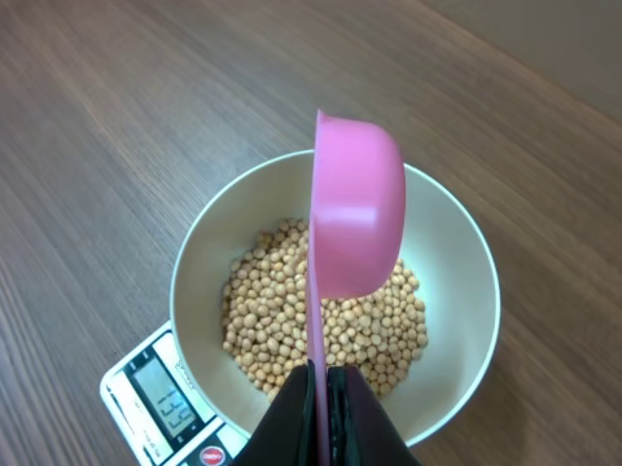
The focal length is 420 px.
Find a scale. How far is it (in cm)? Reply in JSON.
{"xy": [178, 434], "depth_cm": 25.8}
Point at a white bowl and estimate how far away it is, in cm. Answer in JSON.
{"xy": [445, 253], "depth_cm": 25.1}
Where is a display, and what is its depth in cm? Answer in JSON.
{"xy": [169, 403], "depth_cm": 26.6}
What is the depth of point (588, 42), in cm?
44.2
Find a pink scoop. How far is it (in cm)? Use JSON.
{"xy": [359, 187], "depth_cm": 11.8}
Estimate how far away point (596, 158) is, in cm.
37.5
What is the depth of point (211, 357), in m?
0.226
